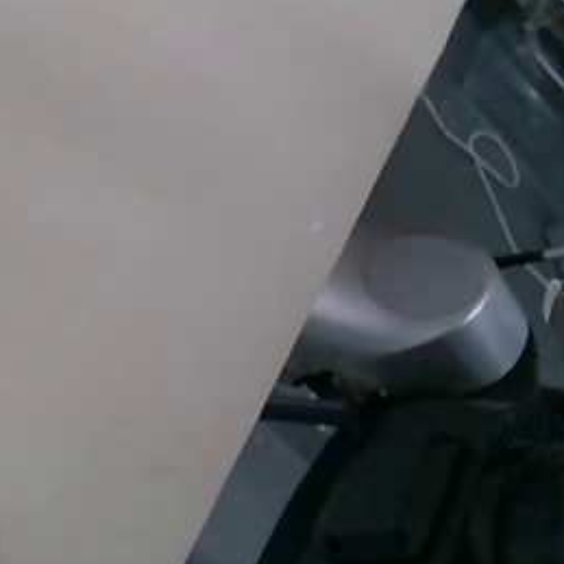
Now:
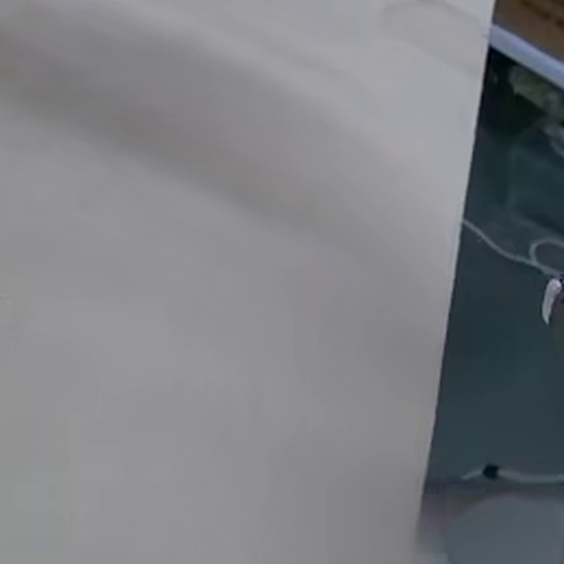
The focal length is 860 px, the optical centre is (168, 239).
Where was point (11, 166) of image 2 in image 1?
out of view
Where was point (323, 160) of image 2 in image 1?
out of view
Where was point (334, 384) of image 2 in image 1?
out of view
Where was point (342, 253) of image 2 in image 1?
out of view
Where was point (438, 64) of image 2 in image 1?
out of view
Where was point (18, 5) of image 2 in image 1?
out of view
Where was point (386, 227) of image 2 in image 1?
out of view
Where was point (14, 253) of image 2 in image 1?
out of view
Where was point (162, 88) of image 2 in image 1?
out of view
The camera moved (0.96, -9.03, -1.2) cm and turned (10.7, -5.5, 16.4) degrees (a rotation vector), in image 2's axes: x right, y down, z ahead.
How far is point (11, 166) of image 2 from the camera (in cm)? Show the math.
In image 1: out of view, so can't triangulate
Estimated depth ~ 28.2 cm
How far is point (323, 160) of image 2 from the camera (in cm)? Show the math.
In image 1: out of view, so can't triangulate
Estimated depth ~ 34.4 cm
